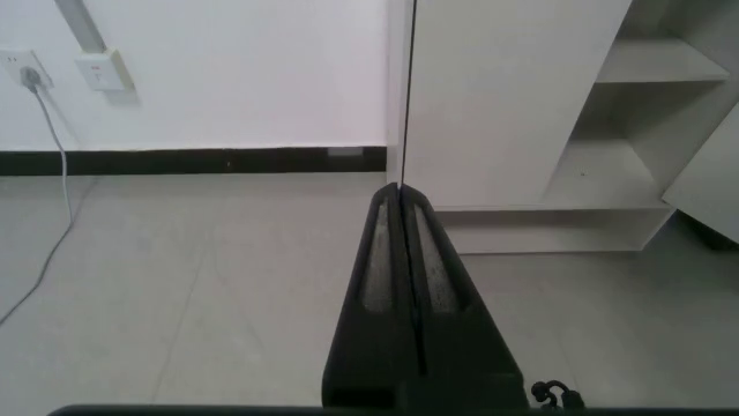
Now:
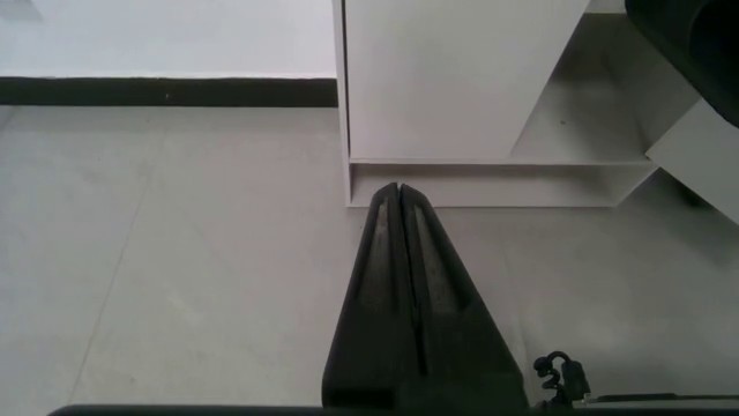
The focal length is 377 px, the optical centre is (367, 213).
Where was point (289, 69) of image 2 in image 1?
[337, 139]
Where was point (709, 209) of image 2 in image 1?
[733, 252]
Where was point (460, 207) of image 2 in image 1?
[496, 254]
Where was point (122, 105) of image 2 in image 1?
[189, 172]
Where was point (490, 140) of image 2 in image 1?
[524, 187]
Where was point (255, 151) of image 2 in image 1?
[307, 209]
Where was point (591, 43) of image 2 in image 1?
[598, 110]
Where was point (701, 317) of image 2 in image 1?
out of view
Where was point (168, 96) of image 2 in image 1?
[230, 163]
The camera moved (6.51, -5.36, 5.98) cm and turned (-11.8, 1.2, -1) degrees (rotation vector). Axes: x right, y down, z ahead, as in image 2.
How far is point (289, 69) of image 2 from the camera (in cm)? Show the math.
In image 1: (337, 139)
Lens distortion: small
Without the rotation = (337, 139) rotated by (11.8, -1.2, 1) degrees = (329, 53)
Parallax in x = 329 - 289 = 40 px
Pixels from centre = 329 - 367 = -38 px
Depth = (focal length · move right - pixels from centre · move ahead) / parallax = (377 · 6.51 - (-38) · 5.98) / 40 = (2454.27 - (-227.24)) / 40 = 2681.51 / 40 = 67.0 cm
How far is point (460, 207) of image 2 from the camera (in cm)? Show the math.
In image 1: (496, 254)
Lens distortion: small
Without the rotation = (496, 254) rotated by (11.8, -1.2, 1) degrees = (487, 178)
Parallax in y = 178 - 207 = -29 px
Pixels from centre = 178 - 213 = -35 px
Depth = (focal length · move down - pixels from centre · move ahead) / parallax = (377 · (-5.36) - (-35) · 5.98) / (-29) = (-2020.72 - (-209.3)) / (-29) = -1811.42 / (-29) = 62.5 cm
